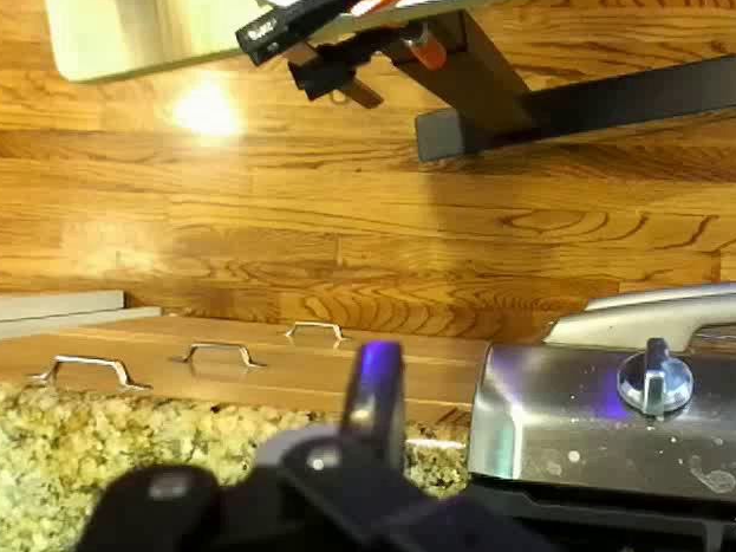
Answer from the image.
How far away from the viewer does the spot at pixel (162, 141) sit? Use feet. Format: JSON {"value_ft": 5.3}
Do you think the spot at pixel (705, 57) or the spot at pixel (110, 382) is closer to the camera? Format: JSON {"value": "spot at pixel (110, 382)"}
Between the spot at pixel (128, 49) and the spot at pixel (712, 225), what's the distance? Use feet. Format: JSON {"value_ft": 3.0}
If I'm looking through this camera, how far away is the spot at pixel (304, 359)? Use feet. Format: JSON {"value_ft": 3.1}
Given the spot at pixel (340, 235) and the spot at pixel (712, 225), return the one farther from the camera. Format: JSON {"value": "spot at pixel (340, 235)"}
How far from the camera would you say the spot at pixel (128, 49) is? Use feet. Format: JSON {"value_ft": 2.3}
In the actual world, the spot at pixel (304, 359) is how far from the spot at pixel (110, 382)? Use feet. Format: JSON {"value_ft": 0.8}
